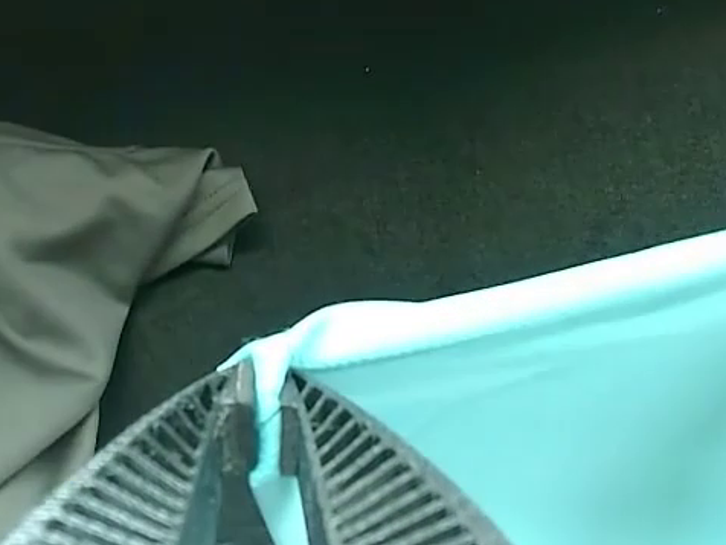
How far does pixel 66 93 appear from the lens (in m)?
0.416

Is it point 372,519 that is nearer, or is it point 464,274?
point 372,519

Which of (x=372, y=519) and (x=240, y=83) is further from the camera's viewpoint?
(x=240, y=83)

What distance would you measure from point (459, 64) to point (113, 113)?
203 mm

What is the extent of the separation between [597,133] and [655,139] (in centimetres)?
2.7

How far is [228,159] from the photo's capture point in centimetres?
37.9

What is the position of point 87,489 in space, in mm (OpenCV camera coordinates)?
(-36, 29, 90)

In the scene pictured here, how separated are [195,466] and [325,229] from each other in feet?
0.845

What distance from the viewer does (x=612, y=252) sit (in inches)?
12.77

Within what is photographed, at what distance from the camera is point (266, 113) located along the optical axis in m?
0.387

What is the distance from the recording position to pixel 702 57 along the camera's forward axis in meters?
0.356

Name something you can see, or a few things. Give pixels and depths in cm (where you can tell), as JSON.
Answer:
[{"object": "teal shirt", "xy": [583, 423]}, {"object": "black table", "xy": [461, 103], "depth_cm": 36.9}]

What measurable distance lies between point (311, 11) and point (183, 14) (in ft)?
0.270

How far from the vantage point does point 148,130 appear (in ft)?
1.300

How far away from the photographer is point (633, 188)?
33.5cm

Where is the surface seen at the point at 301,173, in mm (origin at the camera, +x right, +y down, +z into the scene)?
(-33, -53, 369)

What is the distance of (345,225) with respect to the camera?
0.353 m

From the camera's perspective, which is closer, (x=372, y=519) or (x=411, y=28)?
(x=372, y=519)
